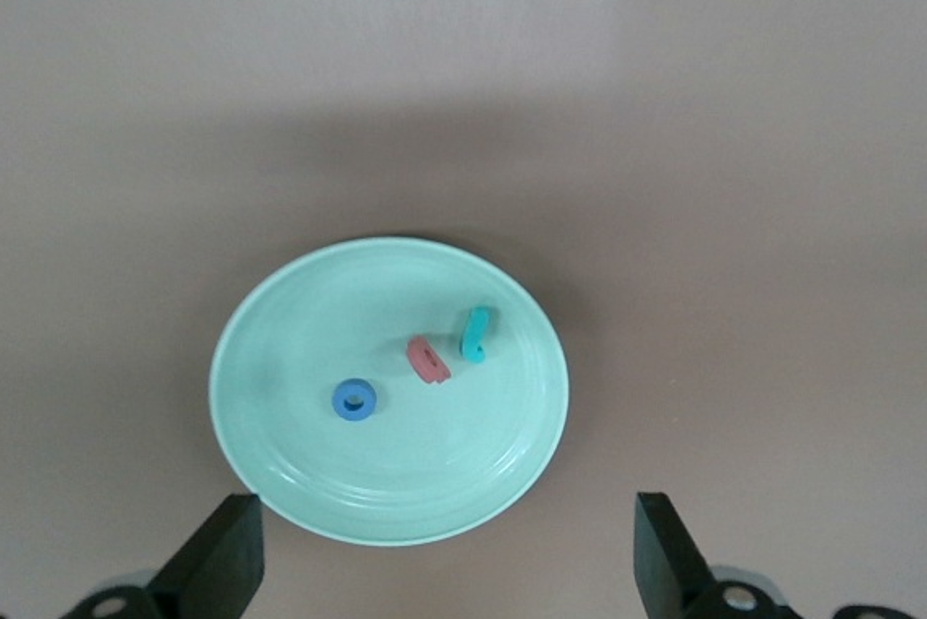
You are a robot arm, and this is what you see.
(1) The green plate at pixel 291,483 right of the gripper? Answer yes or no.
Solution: no
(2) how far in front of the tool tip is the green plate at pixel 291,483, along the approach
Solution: approx. 20.5 cm
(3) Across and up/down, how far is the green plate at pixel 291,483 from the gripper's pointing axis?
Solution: left 11.0 cm / down 8.5 cm
